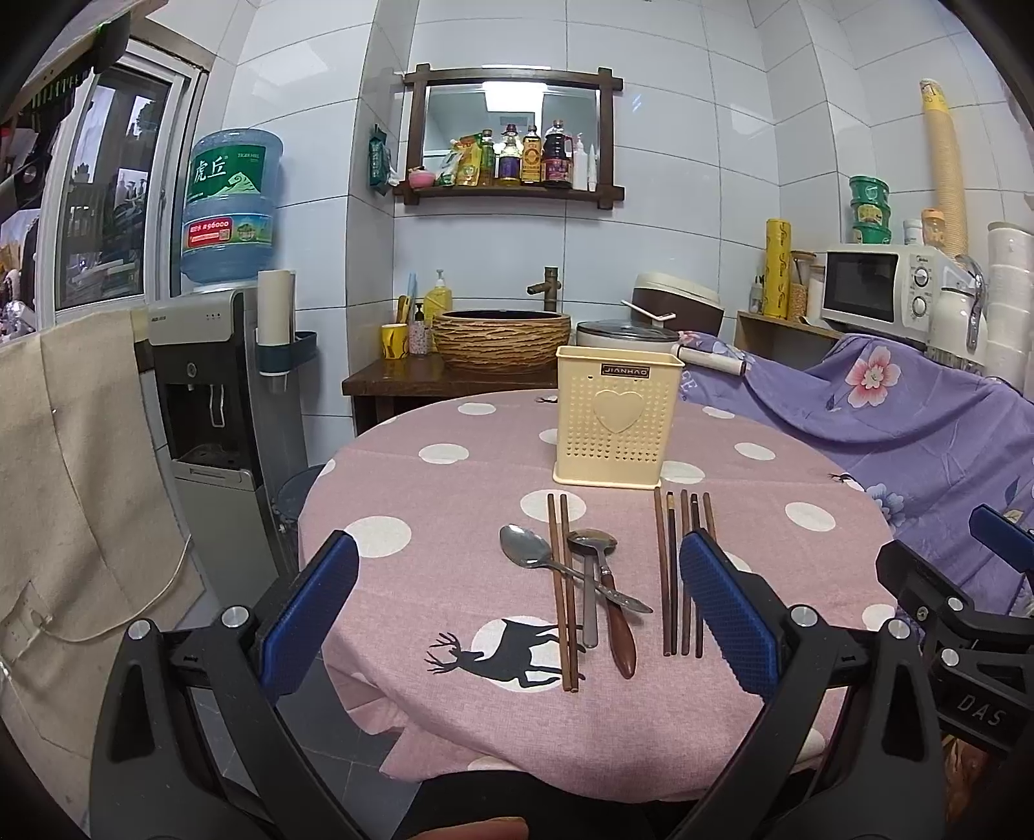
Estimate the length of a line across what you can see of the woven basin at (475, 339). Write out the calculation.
True span: about 34.8 cm
Edges: (435, 341), (568, 341)
Span in pixels = 568 - 435 = 133 px
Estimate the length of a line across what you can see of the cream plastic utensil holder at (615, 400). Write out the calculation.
True span: about 12.8 cm
Edges: (560, 414), (671, 422)
Span in pixels = sqrt((671 - 560)^2 + (422 - 414)^2) = 111 px
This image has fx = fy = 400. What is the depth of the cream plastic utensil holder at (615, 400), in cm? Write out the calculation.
Depth = focal length * true span / span in pixels = 400 * 12.8 / 111 = 46.1 cm
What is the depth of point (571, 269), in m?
1.298
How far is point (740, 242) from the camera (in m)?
1.249
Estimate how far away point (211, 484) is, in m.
0.771
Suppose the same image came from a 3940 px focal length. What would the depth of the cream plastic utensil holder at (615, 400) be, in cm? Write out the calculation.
Depth = focal length * true span / span in pixels = 3940 * 12.8 / 111 = 454.3 cm
